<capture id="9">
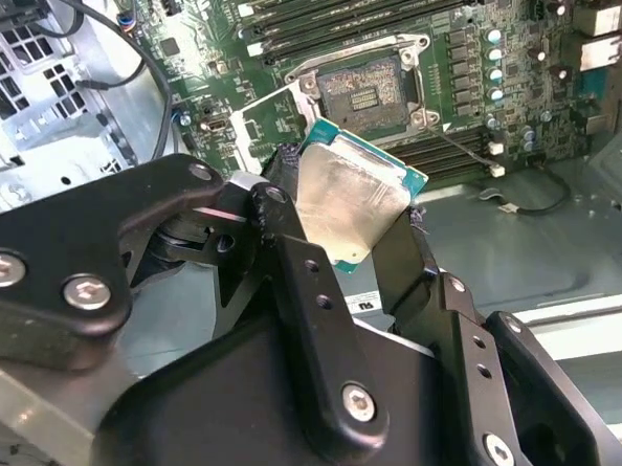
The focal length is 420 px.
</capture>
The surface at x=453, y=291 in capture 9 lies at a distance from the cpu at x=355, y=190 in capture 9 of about 4.9 centimeters.
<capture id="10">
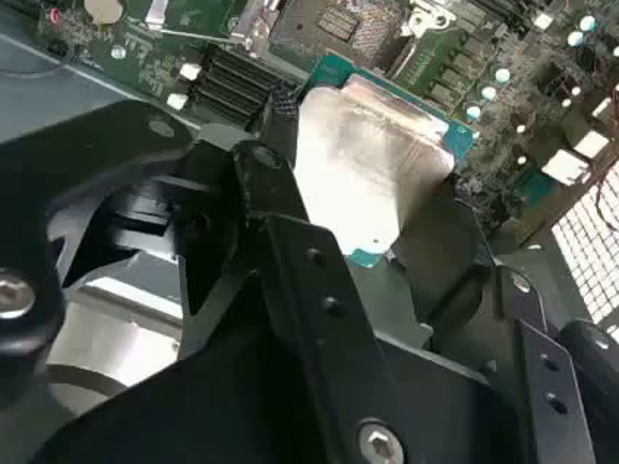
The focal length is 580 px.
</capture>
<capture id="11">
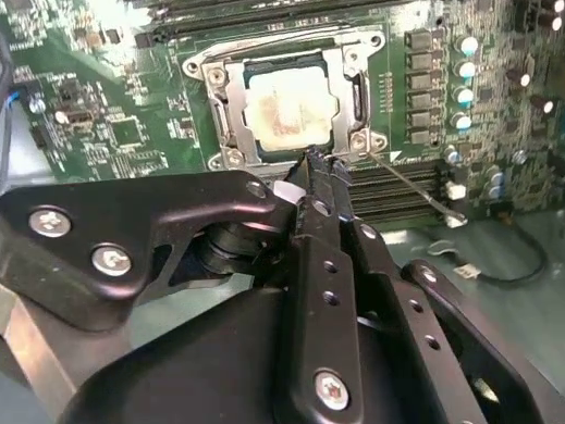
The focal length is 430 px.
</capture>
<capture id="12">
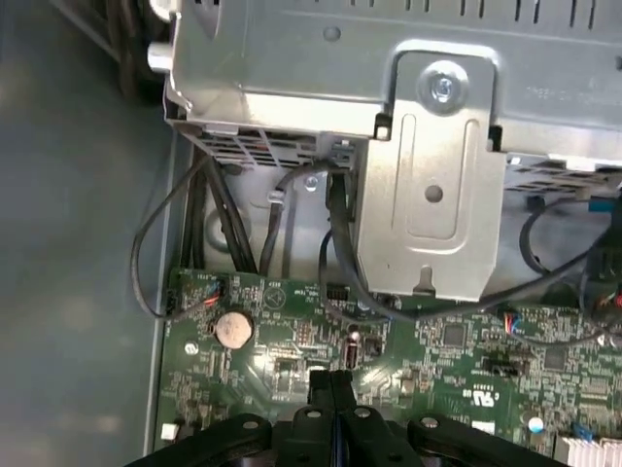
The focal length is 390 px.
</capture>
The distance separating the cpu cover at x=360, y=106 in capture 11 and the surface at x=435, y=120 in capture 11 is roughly 4.4 centimeters.
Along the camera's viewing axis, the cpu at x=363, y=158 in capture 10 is 14.5 centimeters out.
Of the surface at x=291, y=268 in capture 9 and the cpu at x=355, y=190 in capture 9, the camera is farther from the cpu at x=355, y=190 in capture 9.
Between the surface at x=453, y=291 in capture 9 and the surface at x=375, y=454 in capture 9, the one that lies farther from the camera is the surface at x=453, y=291 in capture 9.
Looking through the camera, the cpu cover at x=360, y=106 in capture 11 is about 22.8 centimeters away.
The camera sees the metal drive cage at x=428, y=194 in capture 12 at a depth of 13.4 centimeters.
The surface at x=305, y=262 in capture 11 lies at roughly 8.9 centimeters from the camera.
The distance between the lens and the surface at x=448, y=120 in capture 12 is 13.3 centimeters.
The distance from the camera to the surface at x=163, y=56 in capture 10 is 32.1 centimeters.
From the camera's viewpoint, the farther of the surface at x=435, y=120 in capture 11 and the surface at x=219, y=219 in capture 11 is the surface at x=435, y=120 in capture 11.
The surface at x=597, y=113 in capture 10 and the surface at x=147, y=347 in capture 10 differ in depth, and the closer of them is the surface at x=597, y=113 in capture 10.
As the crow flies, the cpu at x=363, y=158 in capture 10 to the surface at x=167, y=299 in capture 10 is 11.8 centimeters.
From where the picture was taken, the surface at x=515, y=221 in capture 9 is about 29.5 centimeters away.
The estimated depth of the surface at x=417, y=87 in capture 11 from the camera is 22.1 centimeters.
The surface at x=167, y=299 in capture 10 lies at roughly 23.0 centimeters from the camera.
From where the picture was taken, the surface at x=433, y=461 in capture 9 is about 6.8 centimeters away.
